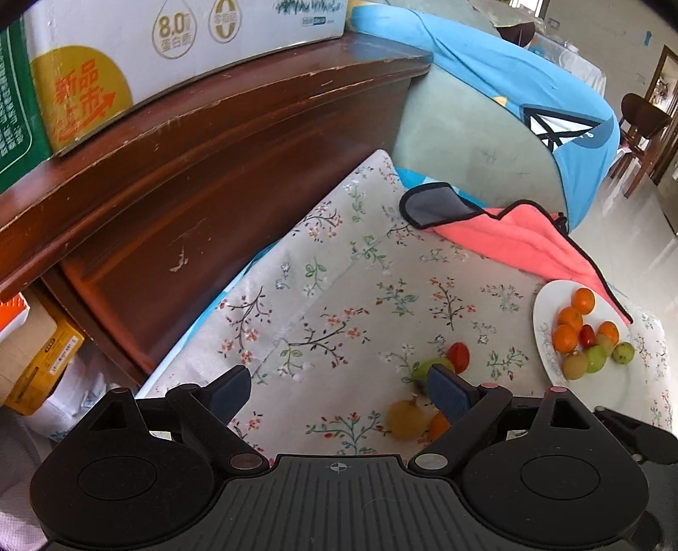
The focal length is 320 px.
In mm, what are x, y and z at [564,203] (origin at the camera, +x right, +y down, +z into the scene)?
(325, -130, 363)

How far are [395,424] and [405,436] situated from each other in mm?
12

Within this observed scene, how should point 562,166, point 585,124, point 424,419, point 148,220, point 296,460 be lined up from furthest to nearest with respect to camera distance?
point 562,166
point 585,124
point 424,419
point 148,220
point 296,460

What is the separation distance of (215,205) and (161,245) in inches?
1.77

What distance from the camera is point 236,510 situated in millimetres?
45

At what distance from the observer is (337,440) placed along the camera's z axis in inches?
8.18

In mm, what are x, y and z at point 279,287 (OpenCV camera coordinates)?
(-50, -5, 260)

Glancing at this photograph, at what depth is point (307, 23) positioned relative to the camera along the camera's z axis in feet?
0.667

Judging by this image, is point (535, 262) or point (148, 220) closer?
point (148, 220)

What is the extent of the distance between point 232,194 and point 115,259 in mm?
91

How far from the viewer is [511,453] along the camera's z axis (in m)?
0.056

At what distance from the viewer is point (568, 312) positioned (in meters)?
0.279

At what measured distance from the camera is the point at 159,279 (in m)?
0.176

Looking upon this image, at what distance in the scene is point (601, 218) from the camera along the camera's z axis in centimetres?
123.3

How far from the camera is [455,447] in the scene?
0.207 feet

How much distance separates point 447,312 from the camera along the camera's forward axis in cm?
28.7

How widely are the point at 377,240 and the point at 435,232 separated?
0.080m

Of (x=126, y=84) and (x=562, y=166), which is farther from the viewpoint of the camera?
(x=562, y=166)

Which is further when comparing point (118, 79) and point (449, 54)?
point (449, 54)

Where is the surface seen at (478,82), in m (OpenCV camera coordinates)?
(0.185, -0.283, 0.327)

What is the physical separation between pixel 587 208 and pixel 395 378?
39.9 centimetres

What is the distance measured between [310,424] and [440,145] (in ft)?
1.369

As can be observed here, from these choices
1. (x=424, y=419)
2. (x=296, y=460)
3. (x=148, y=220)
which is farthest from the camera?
(x=424, y=419)
